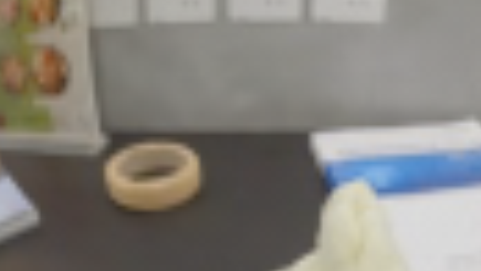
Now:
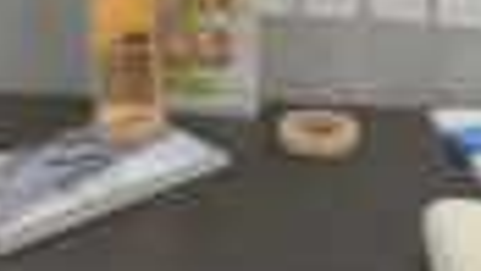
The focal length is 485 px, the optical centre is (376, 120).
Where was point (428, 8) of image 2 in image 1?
[303, 1]
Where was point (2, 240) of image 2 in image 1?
out of view
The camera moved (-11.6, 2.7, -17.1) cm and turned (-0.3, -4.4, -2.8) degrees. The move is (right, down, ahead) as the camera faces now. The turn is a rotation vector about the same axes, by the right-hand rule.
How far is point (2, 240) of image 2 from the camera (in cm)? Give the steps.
Match in image 1: out of view, so can't triangulate
Depth: about 35.2 cm
